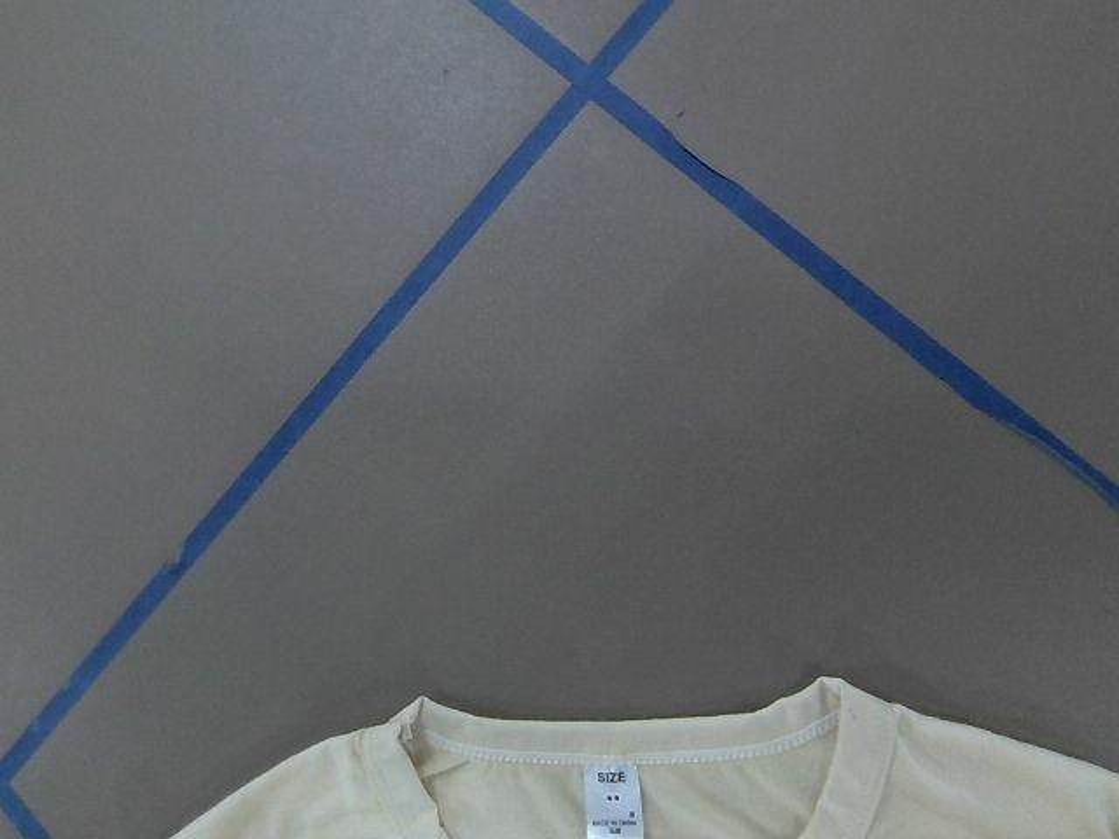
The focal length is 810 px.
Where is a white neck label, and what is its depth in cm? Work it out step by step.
Location: (612, 785)
Edges: (586, 801), (640, 801)
Apparent size = 640 - 586 = 54 px
Real size ≈ 2.0 cm
Depth = focal length × real size / apparent size = 810 × 2.0 / 54 = 30.0 cm
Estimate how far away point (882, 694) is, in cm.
28.4
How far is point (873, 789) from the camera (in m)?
0.281
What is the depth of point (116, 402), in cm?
35.3
